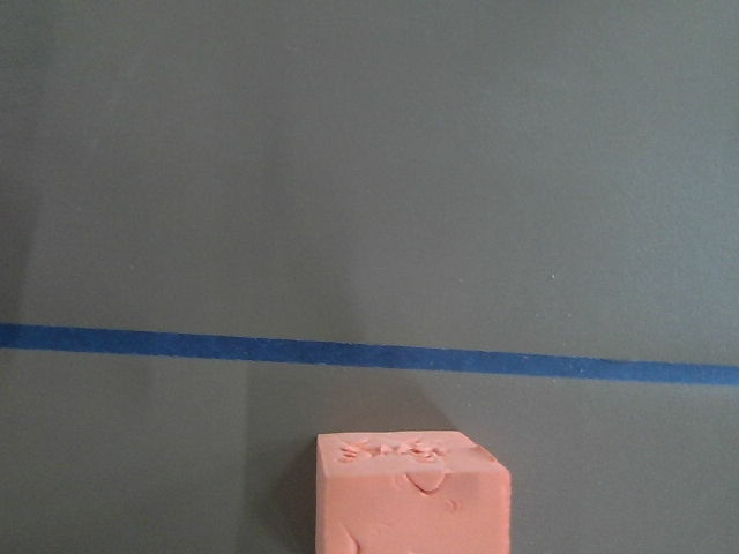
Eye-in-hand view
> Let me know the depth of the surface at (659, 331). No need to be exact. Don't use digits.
ten inches
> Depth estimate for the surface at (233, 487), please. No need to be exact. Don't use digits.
nine inches
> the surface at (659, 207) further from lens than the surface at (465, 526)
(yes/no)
yes
